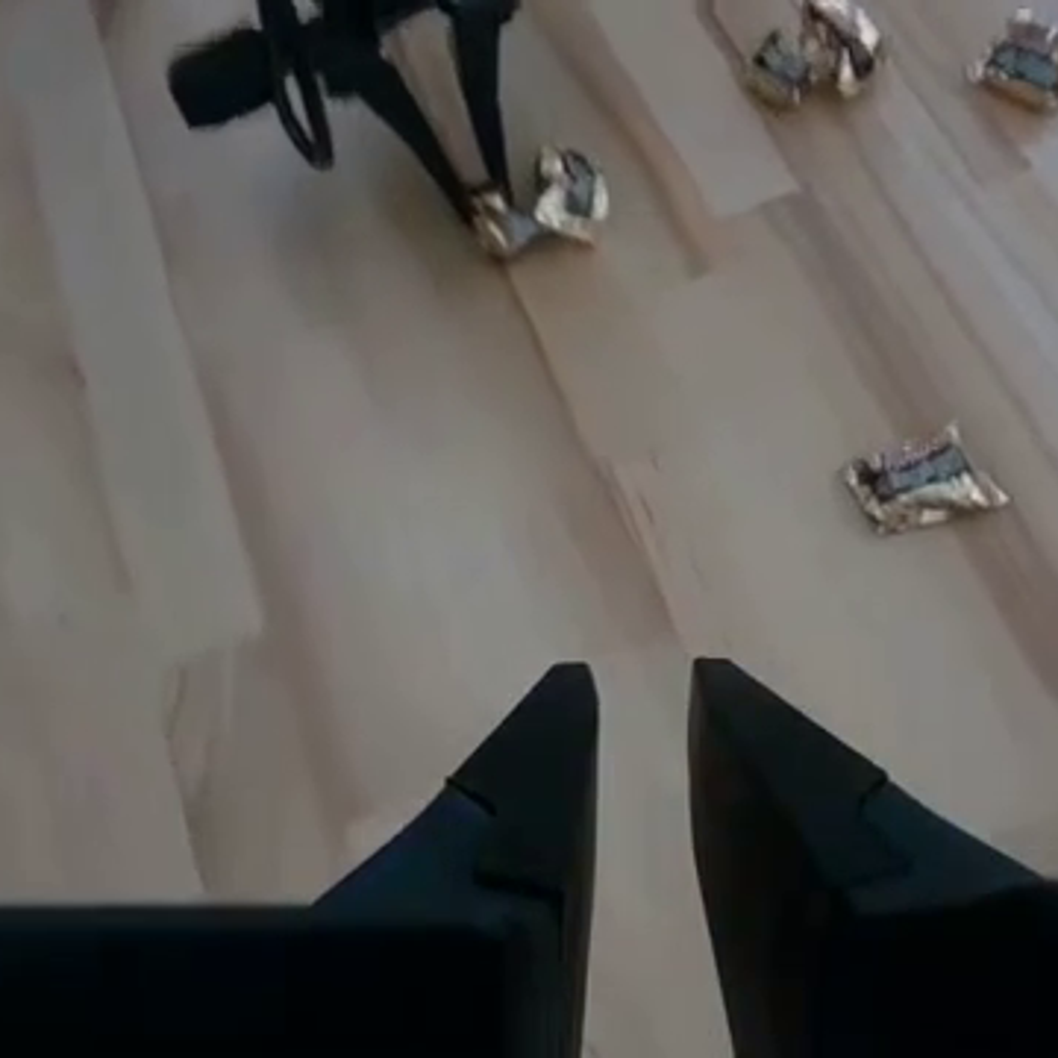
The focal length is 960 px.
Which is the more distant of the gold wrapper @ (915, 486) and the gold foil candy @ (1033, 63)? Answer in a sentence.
Of the gold wrapper @ (915, 486) and the gold foil candy @ (1033, 63), the one sitting further away is the gold foil candy.
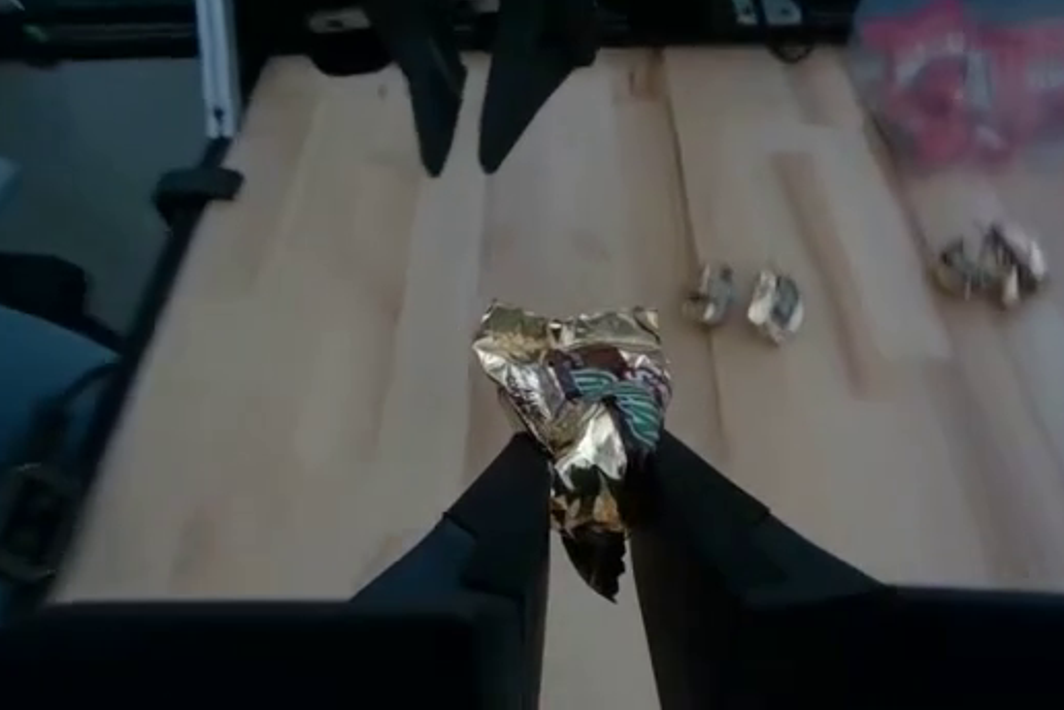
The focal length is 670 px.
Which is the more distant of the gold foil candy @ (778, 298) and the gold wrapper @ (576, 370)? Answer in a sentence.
Of the gold foil candy @ (778, 298) and the gold wrapper @ (576, 370), the one sitting further away is the gold foil candy.
